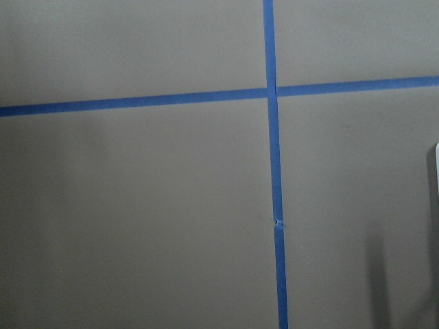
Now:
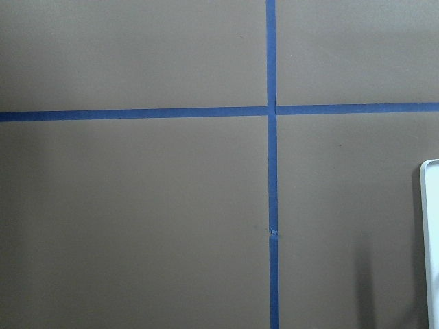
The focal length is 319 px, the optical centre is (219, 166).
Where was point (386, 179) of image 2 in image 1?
[398, 161]
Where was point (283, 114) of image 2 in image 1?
[284, 95]
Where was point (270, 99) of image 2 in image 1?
[270, 79]
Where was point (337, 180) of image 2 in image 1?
[345, 164]
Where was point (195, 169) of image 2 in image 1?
[192, 159]
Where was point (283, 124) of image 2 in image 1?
[285, 106]
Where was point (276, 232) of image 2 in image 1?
[281, 221]
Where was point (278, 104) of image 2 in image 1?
[278, 85]
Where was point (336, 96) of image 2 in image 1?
[341, 73]
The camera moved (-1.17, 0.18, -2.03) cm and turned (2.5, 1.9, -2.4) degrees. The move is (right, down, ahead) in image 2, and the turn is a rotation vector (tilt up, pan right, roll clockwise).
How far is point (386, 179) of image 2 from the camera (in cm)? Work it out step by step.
Same point in image 1: (398, 161)
Lens distortion: small
With the camera's turn undone = (398, 161) rotated by (-2.5, -1.9, 2.4) degrees = (384, 182)
Disparity in y = 182 - 179 = 3 px, too small to triangulate
Depth by eye: about 34.7 cm
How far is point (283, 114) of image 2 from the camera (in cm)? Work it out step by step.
Same point in image 1: (284, 95)
Lens distortion: small
With the camera's turn undone = (284, 95) rotated by (-2.5, -1.9, 2.4) degrees = (275, 112)
Disparity in x = 275 - 283 = -8 px, too small to triangulate
Depth by eye: about 34.3 cm
